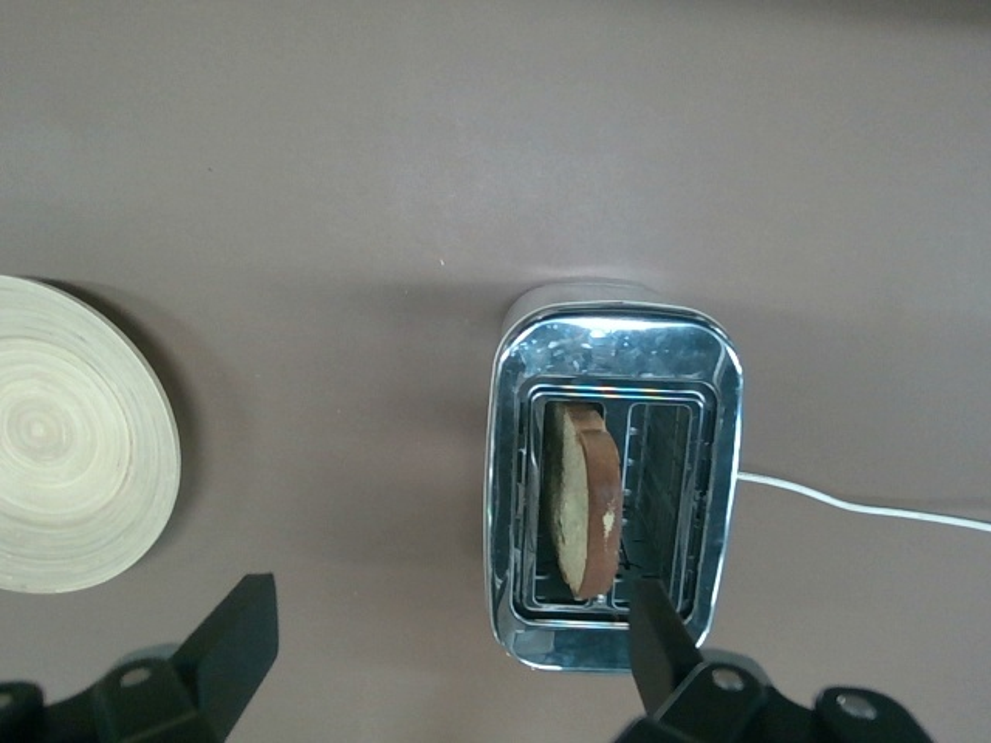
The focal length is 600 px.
The bread @ 582,480 sits 17.6 centimeters from the gripper's fingertips.
